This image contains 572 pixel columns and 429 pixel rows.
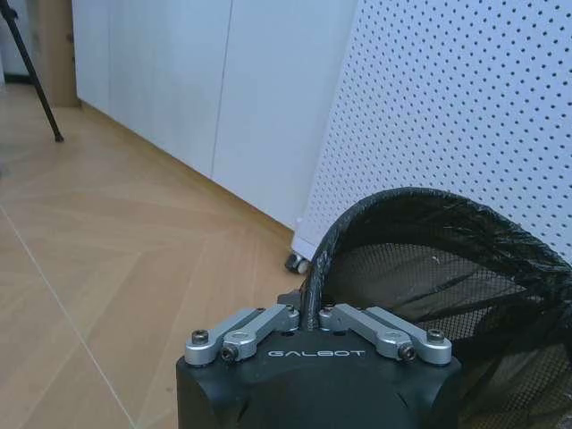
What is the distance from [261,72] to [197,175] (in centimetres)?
52.2

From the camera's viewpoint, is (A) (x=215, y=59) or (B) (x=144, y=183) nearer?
(A) (x=215, y=59)

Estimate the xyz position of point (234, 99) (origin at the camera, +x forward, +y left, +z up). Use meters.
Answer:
(1.037, 0.156, 0.356)

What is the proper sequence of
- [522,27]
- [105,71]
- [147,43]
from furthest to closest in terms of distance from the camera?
[105,71]
[147,43]
[522,27]

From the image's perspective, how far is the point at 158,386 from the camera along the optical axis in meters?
0.556

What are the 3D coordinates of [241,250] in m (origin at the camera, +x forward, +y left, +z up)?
(0.946, 0.123, -0.082)

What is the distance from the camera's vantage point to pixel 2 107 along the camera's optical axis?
1.718 m

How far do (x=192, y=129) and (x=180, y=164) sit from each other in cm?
24.8

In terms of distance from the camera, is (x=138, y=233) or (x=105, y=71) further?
(x=105, y=71)

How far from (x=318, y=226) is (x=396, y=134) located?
0.289 meters

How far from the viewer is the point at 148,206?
41.76 inches

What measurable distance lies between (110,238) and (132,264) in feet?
0.419

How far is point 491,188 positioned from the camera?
1.922 ft

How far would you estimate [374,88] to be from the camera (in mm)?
692

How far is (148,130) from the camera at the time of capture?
144.3 centimetres

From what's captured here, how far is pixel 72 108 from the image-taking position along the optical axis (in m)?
1.978

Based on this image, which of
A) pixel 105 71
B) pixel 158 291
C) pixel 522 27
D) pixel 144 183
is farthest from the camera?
pixel 105 71

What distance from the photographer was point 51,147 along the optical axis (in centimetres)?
137.3

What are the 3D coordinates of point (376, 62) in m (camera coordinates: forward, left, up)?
(0.679, -0.172, 0.306)

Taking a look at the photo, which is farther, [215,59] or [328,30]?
[215,59]

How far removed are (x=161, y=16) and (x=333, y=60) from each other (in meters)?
0.776

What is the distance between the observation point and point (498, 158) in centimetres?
57.1

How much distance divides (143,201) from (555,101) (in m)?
1.020
